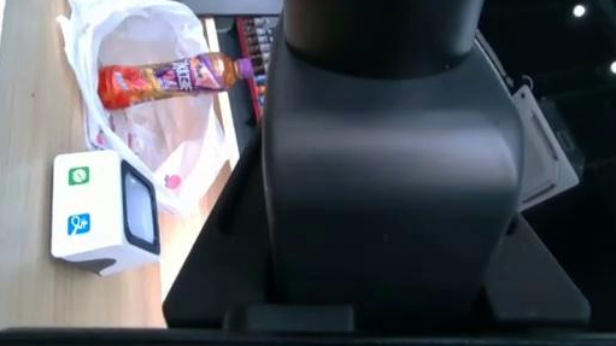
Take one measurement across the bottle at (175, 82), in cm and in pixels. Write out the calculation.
Physical size ≈ 5.2 cm
Edges: (173, 61), (177, 96)
Size in pixels = √((177 - 173)² + (96 - 61)²) = 35 px
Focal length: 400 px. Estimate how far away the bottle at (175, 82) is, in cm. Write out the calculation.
Depth = focal length · physical size / size in pixels = 400 · 5.2 / 35 = 59.4 cm
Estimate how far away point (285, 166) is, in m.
0.058
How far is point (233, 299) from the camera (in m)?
0.069
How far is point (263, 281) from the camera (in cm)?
7.2
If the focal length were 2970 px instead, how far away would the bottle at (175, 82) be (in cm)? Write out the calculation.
Depth = focal length · physical size / size in pixels = 2970 · 5.2 / 35 = 441.3 cm
